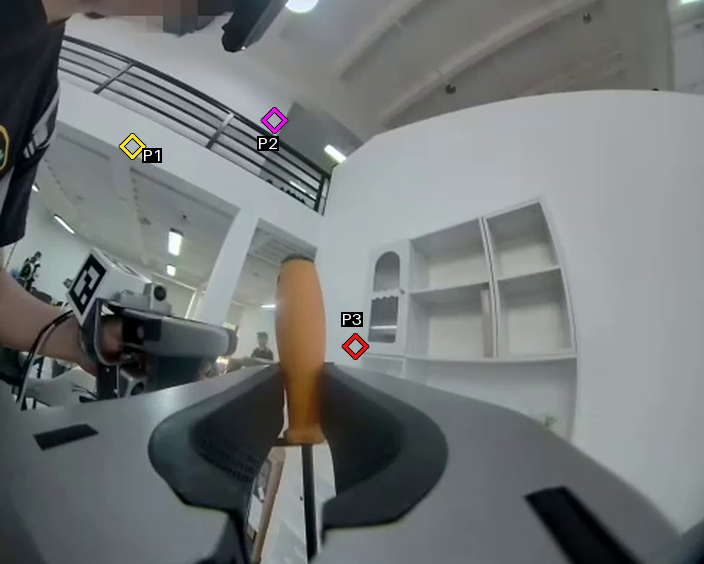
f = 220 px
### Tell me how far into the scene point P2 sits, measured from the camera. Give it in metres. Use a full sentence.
Looking through the camera, point P2 is about 2.50 m away.

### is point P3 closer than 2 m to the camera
Yes

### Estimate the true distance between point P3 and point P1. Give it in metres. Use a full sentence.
A straight line from point P3 to point P1 would be 2.54 m long.

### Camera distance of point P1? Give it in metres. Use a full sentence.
The distance from the camera to point P1 is 1.07 m.

